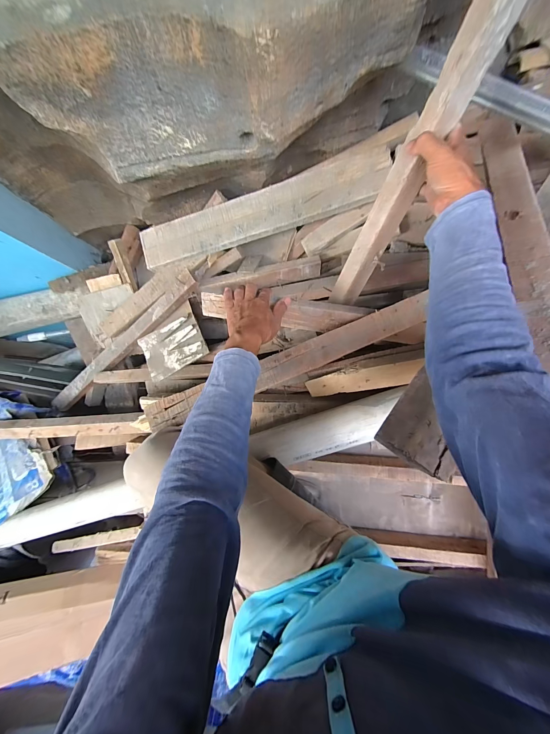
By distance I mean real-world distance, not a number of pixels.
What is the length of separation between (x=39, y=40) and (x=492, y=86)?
73.1 cm

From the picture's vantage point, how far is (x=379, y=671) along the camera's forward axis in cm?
20.3

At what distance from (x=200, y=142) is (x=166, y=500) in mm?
624

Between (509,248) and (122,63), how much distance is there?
0.662 meters

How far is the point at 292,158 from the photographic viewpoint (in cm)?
81.2

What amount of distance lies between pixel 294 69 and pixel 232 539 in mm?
639

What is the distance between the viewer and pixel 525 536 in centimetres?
19.7

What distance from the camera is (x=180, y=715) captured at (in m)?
0.181

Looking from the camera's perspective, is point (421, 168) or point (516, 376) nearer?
point (516, 376)

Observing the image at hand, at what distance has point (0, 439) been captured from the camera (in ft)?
3.231

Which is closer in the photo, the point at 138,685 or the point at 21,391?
the point at 138,685

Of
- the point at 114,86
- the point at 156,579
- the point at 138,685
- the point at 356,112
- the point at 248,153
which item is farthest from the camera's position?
the point at 356,112

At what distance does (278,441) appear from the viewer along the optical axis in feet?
1.975

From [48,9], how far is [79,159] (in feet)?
1.360

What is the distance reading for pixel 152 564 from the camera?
0.760 feet

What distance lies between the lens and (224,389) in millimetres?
374

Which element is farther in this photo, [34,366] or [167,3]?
[34,366]

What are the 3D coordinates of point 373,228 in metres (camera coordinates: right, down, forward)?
(0.179, -0.252, 0.510)

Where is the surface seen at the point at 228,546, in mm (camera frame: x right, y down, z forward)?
(-46, 175, 273)

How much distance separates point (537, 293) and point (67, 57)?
2.452 ft

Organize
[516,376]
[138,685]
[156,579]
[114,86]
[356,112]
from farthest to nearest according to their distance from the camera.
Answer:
[356,112] > [114,86] > [516,376] > [156,579] > [138,685]

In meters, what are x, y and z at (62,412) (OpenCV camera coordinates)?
(-0.820, 0.174, 1.076)

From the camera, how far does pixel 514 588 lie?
6.90 inches
